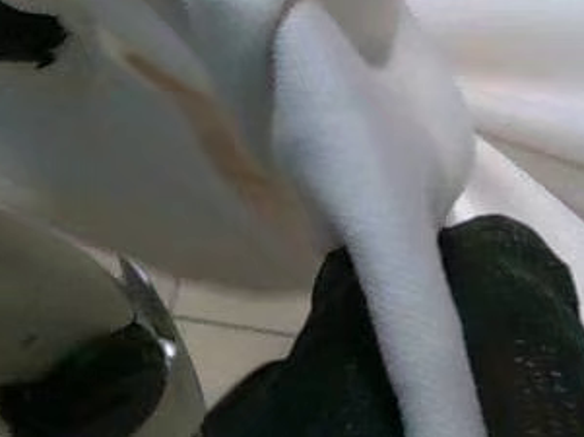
Quick check: how far is the shirt at (359, 107) from the spot at (361, 344)? Report lengths in millimeters. Digits only.
Answer:
21
Depth to the spot at (152, 346), please. Report lengths in millimeters. Digits only.
Answer:
428
Determine the distance from the spot at (229, 35) to the spot at (152, 346). Report lengths in millimeters. Digits only.
Answer:
371
